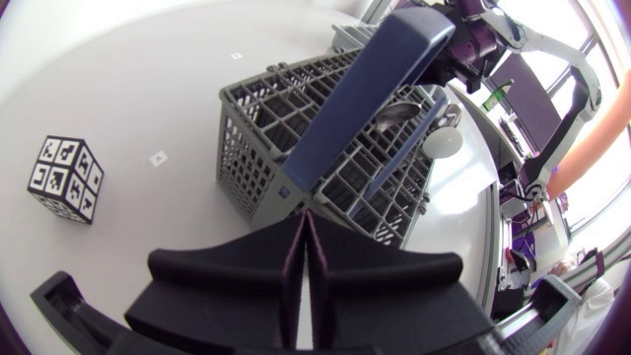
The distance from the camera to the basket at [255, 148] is 129 millimeters.
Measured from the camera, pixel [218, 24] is 399 millimeters away.
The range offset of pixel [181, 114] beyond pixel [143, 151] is 45 millimeters.
